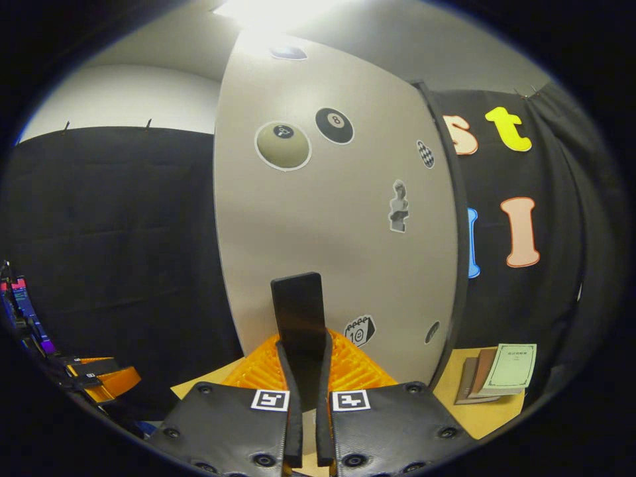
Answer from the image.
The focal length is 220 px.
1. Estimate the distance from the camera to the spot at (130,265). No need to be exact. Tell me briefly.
Estimated at 354 millimetres.
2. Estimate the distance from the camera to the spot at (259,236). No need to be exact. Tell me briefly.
Estimated at 112 millimetres.
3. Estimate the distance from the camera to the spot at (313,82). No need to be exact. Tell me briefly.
Estimated at 129 millimetres.
